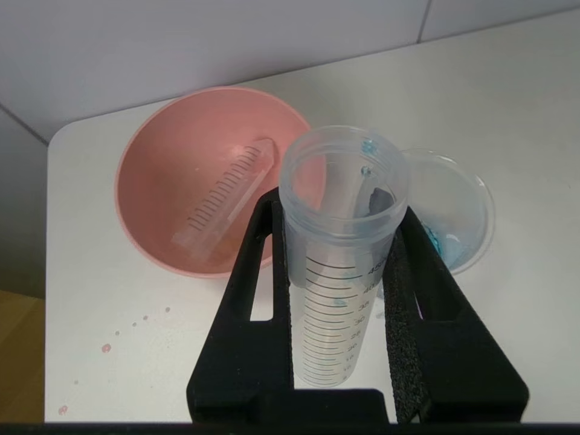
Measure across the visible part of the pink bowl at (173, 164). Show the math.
Physical span ≈ 14.4 cm
Edge pixels: (151, 258), (245, 88)
Span in the image = √((245 − 151)² + (258 − 88)²) = 194 px
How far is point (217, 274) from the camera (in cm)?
26.0
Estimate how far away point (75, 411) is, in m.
0.30
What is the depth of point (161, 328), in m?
0.32
